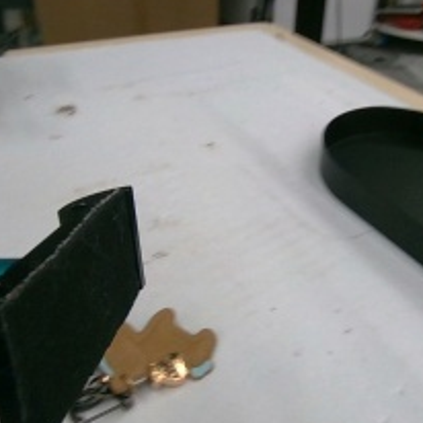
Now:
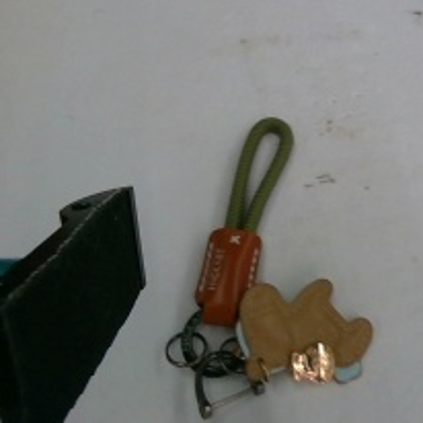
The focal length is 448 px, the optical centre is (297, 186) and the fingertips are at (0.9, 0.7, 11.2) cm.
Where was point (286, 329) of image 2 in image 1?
[141, 350]
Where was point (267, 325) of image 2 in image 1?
[125, 350]
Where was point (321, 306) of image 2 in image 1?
[167, 328]
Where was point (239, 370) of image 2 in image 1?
[105, 391]
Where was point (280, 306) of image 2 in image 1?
[133, 336]
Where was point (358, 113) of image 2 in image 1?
[177, 210]
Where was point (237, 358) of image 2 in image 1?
[103, 384]
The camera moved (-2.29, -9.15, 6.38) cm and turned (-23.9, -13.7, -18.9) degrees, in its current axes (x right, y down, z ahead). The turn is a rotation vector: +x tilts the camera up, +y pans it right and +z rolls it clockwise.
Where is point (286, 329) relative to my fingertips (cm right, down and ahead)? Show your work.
Same point in image 1: (141, 350)
Lens distortion: small
Without the rotation = (141, 350) rotated by (23.9, 13.7, 18.9) degrees = (247, 119)
Parallax in y = 119 - 329 = -210 px
Pixels from centre = 119 - 186 = -67 px
Depth = (focal length * move down - pixels from centre * move ahead) / parallax = (448 * (-9.15) - (-67) * 6.38) / (-210) = (-4099.2 - (-427.46)) / (-210) = -3671.74 / (-210) = 17.5 cm
Right of the camera = (x - centre x) * depth / focal length = (286 - 297) * 17.5 / 448 = -0.4 cm
Down from the camera = (y - centre y) * depth / focal length = (329 - 186) * 17.5 / 448 = 5.6 cm
From the fingertips = (right, down, depth) - fingertips = (-0.4, 5.6, 17.5) - (0.9, 0.7, 11.2) = (-1.3, 4.9, 6.3) cm
Between the fingers? no
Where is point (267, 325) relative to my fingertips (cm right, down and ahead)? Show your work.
Same point in image 1: (125, 350)
Lens distortion: small
Without the rotation = (125, 350) rotated by (23.9, 13.7, 18.9) degrees = (234, 114)
Parallax in y = 114 - 325 = -211 px
Pixels from centre = 114 - 186 = -72 px
Depth = (focal length * move down - pixels from centre * move ahead) / parallax = (448 * (-9.15) - (-72) * 6.38) / (-211) = (-4099.2 - (-459.36)) / (-211) = -3639.84 / (-211) = 17.3 cm
Right of the camera = (x - centre x) * depth / focal length = (267 - 297) * 17.3 / 448 = -1.2 cm
Down from the camera = (y - centre y) * depth / focal length = (325 - 186) * 17.3 / 448 = 5.4 cm
From the fingertips = (right, down, depth) - fingertips = (-1.2, 5.4, 17.3) - (0.9, 0.7, 11.2) = (-2.1, 4.7, 6.1) cm
Between the fingers? no
